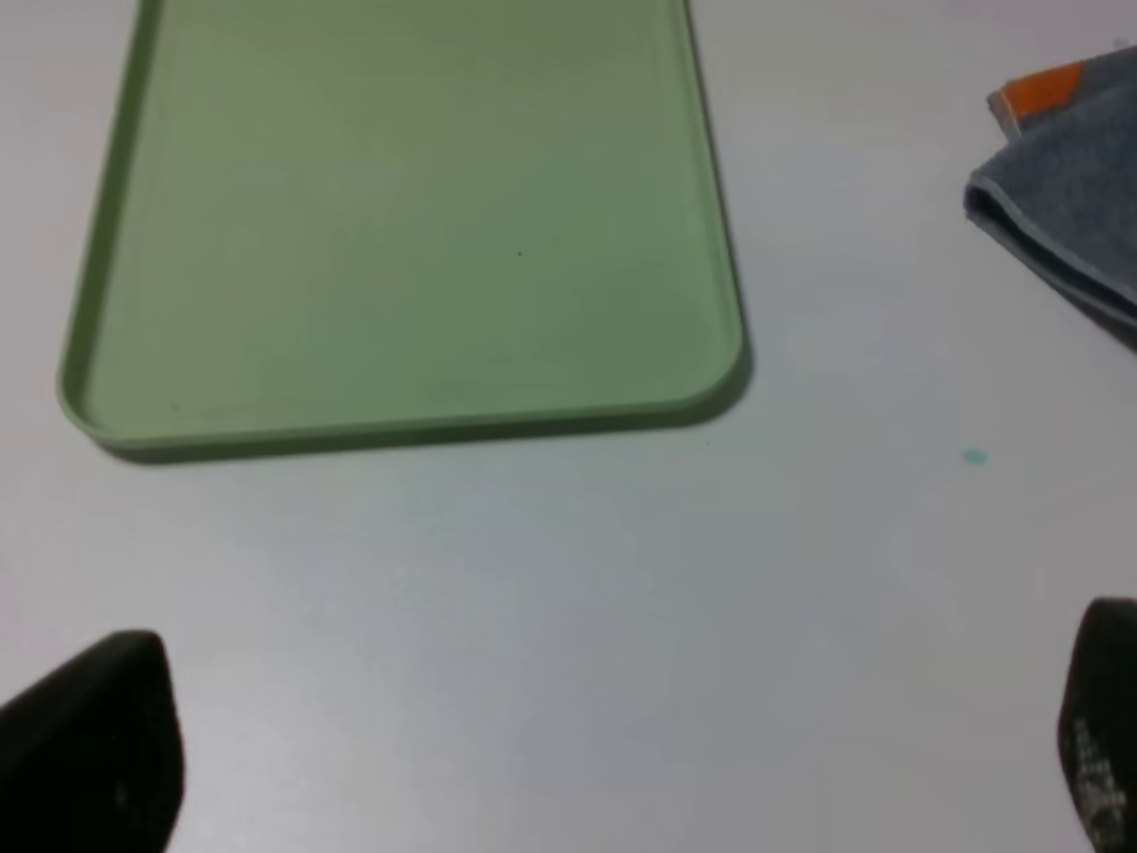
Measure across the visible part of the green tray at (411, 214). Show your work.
True size ≈ 27.5 cm
Opposite edges: (91, 231), (727, 231)
Size in pixels = 727 − 91 = 636 px
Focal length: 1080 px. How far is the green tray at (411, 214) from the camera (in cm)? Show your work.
Depth = focal length × true size ÷ size in pixels = 1080 × 27.5 ÷ 636 = 46.7 cm
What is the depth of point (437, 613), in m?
0.38
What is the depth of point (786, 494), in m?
0.40
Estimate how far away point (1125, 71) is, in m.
0.48
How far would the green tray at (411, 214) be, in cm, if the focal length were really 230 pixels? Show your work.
Depth = focal length × true size ÷ size in pixels = 230 × 27.5 ÷ 636 = 9.9 cm
